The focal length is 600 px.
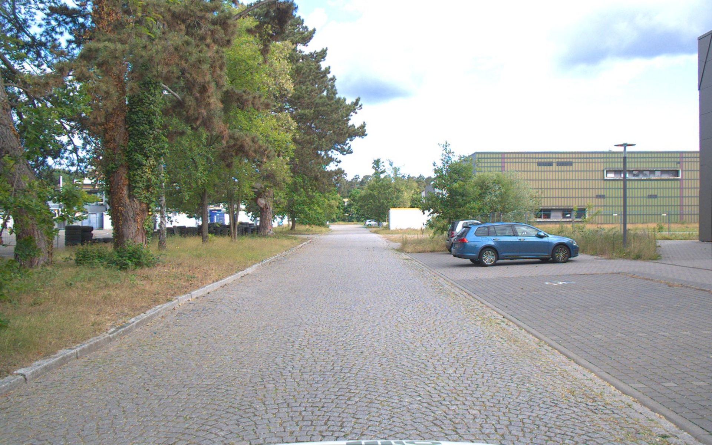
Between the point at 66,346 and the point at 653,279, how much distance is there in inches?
533

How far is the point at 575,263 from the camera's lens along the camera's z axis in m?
20.6

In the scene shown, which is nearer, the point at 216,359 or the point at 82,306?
the point at 216,359

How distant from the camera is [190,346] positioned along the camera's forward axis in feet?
25.2

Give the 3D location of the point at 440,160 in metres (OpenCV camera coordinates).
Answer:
(4.38, -3.08, 33.30)

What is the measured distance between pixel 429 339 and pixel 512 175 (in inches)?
2583

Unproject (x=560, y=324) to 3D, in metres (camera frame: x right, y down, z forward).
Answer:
(3.18, 1.62, 9.60)

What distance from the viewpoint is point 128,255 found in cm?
1456

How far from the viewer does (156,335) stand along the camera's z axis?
351 inches

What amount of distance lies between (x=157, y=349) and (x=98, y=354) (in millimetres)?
798

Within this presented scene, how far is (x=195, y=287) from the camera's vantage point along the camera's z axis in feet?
44.6

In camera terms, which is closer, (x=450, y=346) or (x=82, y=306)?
(x=450, y=346)

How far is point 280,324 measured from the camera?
9.13 meters

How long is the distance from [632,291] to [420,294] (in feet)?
15.4

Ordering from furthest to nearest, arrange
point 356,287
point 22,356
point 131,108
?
point 131,108 > point 356,287 > point 22,356

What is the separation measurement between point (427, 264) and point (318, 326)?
1416 cm

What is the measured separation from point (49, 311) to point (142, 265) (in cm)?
547

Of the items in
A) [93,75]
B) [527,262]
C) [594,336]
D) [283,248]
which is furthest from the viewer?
[283,248]

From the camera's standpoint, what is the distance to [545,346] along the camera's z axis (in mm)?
7961

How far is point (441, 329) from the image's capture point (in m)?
8.73

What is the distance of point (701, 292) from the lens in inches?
499

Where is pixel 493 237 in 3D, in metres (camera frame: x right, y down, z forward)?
(4.68, 0.62, 21.24)

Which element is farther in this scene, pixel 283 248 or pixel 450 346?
pixel 283 248
